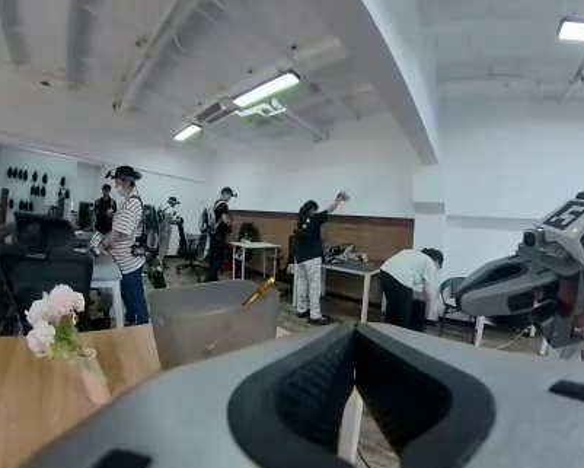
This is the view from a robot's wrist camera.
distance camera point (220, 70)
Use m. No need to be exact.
2.94 m
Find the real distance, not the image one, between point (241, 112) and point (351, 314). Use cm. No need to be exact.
335 cm
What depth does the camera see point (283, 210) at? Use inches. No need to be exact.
171 in
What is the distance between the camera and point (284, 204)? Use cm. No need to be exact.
433 cm
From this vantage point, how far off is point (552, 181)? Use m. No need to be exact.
1.40 m
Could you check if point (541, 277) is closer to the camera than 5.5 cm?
no
